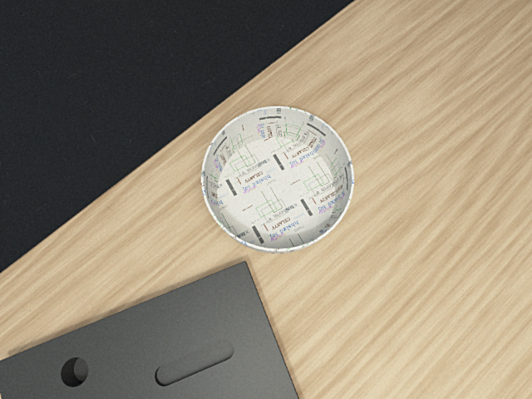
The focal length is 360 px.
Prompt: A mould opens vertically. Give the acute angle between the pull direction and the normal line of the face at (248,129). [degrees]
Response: 84°

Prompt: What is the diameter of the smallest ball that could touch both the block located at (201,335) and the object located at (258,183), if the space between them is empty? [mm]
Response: 11 mm

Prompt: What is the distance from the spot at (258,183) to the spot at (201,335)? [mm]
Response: 140 mm

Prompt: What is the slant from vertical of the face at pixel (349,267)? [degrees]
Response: 90°

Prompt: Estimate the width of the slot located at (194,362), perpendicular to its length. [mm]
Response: 15 mm

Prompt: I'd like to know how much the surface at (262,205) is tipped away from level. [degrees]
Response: 0°

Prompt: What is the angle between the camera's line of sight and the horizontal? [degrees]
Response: 75°

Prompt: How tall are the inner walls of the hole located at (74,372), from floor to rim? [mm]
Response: 20 mm

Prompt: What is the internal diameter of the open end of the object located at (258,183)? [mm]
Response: 119 mm

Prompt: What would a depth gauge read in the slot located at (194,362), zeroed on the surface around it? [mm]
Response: 6 mm

